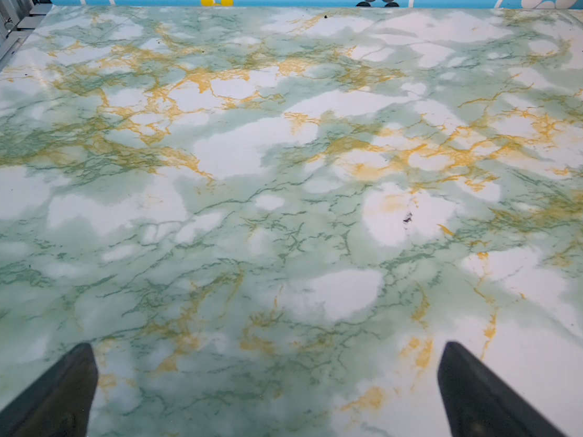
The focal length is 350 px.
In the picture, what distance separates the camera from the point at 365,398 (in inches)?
6.82

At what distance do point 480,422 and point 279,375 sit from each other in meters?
0.100

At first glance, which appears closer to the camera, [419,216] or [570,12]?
[419,216]

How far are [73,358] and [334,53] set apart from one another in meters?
0.300

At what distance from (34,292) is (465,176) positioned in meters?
0.266

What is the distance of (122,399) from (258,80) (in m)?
0.227

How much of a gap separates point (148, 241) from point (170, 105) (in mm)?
115

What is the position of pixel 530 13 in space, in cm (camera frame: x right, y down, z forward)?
(25.6, -20.6, 36.8)

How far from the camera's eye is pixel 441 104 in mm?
281

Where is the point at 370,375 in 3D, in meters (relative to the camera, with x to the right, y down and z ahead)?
(0.035, 0.065, 0.178)

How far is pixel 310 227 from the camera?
216 millimetres

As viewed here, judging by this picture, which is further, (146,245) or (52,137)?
(52,137)

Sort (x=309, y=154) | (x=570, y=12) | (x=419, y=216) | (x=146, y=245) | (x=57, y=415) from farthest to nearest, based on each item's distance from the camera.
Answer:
1. (x=570, y=12)
2. (x=309, y=154)
3. (x=419, y=216)
4. (x=146, y=245)
5. (x=57, y=415)

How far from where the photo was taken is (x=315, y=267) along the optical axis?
203 millimetres

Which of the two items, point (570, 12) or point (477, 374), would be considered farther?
point (570, 12)

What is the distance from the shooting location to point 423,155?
0.252 meters

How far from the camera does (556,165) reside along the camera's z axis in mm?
254

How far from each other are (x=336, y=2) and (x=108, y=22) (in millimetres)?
260

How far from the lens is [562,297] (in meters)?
0.204

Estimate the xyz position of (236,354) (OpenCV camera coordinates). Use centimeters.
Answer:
(-2.7, 5.9, 17.7)

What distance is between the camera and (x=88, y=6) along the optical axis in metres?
0.373

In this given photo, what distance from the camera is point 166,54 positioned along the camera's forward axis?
29.9 centimetres

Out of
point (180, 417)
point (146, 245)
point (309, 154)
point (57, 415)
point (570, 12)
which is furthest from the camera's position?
point (570, 12)
